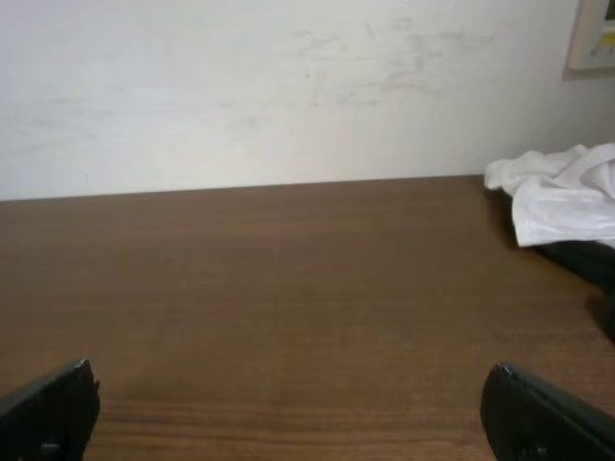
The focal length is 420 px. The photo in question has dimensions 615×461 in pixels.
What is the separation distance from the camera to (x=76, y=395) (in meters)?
0.084

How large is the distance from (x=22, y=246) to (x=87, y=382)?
530 mm

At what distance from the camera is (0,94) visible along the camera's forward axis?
0.565 meters

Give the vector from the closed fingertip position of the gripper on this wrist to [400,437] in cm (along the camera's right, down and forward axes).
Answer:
(6.4, 9.9, 17.5)

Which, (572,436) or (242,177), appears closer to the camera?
(572,436)

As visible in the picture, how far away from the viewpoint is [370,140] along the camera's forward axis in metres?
0.605

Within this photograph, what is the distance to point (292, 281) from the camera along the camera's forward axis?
0.423 metres

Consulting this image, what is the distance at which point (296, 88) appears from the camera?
0.567m

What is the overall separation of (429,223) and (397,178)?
5.65 inches

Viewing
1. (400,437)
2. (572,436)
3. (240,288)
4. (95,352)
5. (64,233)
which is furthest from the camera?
(64,233)

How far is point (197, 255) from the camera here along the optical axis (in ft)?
1.555

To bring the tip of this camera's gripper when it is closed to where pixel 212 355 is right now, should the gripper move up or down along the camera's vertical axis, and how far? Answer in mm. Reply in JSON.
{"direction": "down", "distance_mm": 68}

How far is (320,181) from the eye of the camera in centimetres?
63.5

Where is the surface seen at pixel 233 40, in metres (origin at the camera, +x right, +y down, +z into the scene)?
(-0.096, -0.248, 0.536)

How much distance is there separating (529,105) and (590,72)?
8.0 cm

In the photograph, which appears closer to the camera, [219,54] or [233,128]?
[219,54]

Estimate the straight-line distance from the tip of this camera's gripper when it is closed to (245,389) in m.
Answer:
0.232

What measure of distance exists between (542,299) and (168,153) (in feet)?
1.668

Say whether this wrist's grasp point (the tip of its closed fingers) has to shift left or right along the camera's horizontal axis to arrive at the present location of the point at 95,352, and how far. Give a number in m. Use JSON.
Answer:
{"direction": "left", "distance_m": 0.177}

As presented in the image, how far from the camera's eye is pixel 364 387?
0.305 m

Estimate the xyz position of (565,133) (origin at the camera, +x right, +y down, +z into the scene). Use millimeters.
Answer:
(367, -138, 604)

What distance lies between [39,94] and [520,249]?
0.652 meters

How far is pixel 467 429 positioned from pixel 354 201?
0.346 meters

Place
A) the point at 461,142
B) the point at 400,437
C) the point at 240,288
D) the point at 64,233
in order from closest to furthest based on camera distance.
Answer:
the point at 400,437
the point at 240,288
the point at 64,233
the point at 461,142

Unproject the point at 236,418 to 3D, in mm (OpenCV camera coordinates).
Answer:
(-50, 130, 286)

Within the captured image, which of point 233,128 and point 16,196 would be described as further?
point 16,196

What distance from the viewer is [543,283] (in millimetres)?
400
